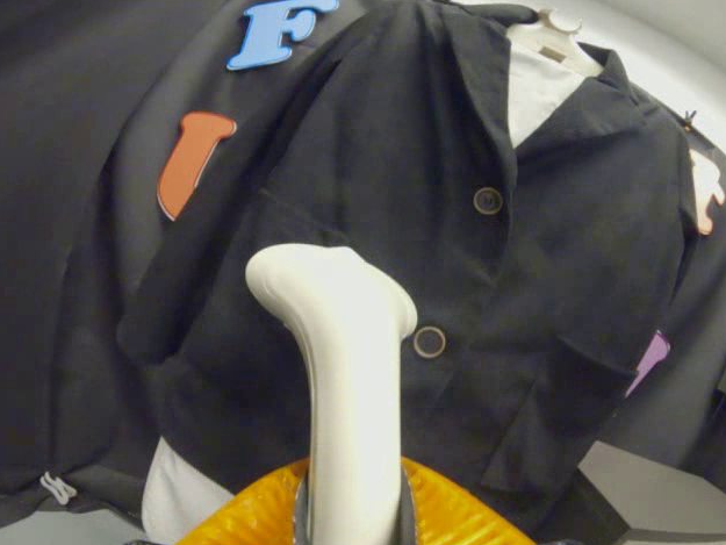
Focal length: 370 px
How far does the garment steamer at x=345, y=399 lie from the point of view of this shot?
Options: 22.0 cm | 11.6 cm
11.6 cm

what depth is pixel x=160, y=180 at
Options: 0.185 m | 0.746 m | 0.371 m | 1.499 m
0.746 m

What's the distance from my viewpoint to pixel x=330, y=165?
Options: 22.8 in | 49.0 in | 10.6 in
10.6 in

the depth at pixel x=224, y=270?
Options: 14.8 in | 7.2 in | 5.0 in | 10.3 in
10.3 in

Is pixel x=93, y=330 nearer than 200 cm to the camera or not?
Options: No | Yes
Yes

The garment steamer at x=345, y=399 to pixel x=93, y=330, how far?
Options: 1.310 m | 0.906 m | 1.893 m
0.906 m

